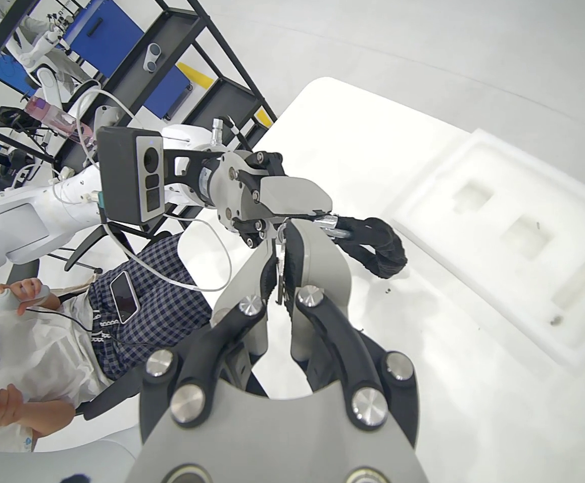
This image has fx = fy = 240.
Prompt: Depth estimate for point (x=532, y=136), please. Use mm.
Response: 898mm

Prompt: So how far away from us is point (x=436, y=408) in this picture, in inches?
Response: 13.4in

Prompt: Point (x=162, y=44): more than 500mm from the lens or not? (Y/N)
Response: Y

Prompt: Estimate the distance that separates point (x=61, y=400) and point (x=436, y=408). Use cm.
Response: 88.8cm

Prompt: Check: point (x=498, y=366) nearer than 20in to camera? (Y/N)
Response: Y

